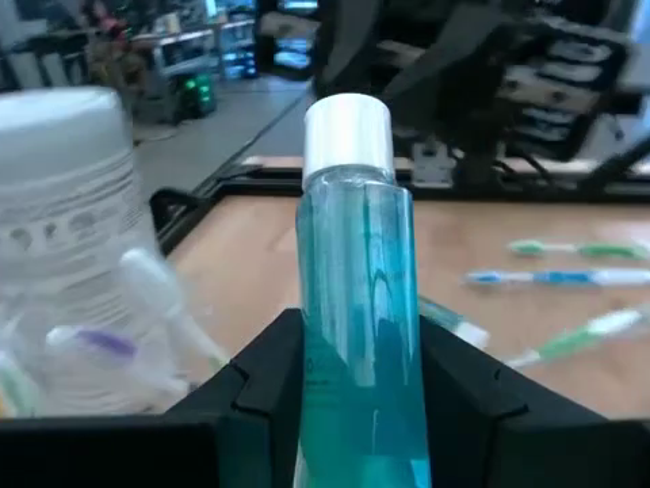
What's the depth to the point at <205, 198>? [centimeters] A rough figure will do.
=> That's 61 centimeters.
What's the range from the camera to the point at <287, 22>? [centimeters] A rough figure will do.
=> Its depth is about 23 centimeters.
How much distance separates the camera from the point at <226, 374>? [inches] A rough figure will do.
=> Estimated at 3 inches.
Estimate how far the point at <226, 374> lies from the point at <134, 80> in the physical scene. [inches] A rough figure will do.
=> They're about 198 inches apart.
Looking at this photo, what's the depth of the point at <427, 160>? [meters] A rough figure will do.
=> I'd say 0.68 meters.
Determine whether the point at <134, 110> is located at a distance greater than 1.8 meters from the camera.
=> Yep
